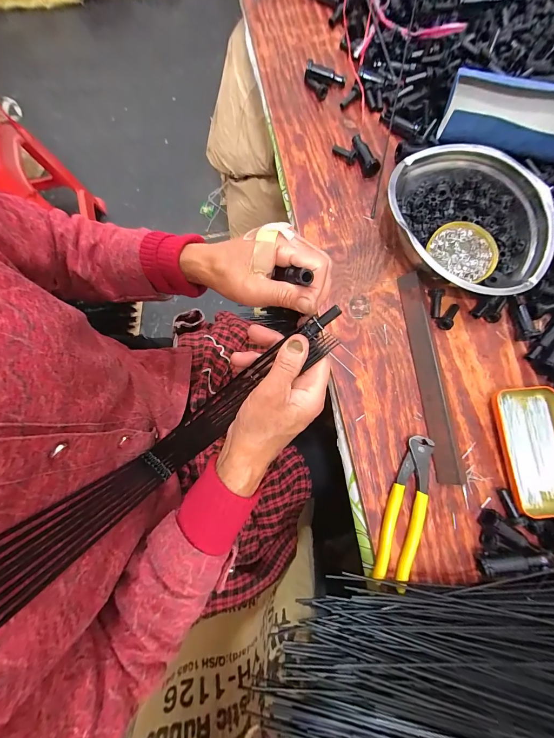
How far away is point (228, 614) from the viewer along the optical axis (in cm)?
68.0

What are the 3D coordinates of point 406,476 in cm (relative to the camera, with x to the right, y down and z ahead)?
(15.3, 12.6, 36.0)

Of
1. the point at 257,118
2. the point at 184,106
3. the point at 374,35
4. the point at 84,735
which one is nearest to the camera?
the point at 84,735

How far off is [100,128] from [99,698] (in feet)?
6.673

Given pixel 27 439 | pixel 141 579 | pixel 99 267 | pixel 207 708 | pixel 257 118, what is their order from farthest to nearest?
1. pixel 257 118
2. pixel 207 708
3. pixel 99 267
4. pixel 141 579
5. pixel 27 439

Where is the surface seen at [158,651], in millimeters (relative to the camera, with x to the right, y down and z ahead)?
(-94, 223, 249)

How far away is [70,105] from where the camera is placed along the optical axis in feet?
4.685

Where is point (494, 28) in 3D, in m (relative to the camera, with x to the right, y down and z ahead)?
(0.326, -0.509, 0.429)

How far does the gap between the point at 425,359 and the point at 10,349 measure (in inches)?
15.92

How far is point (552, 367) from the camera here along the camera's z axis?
14.63 inches

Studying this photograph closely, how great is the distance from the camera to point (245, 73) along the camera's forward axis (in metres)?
0.769

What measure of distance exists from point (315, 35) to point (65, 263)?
1.935 feet

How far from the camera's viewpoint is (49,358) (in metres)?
0.195

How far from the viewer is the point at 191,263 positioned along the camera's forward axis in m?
0.280

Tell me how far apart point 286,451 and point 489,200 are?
50.2cm

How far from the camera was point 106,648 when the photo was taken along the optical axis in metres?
0.239

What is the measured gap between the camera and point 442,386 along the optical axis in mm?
382

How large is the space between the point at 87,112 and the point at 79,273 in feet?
5.777

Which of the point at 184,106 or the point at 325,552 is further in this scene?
the point at 184,106

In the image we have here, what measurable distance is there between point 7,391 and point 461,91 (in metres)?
0.627

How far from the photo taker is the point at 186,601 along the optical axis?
10.06 inches

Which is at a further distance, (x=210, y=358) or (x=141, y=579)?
(x=210, y=358)

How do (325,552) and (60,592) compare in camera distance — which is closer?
(60,592)
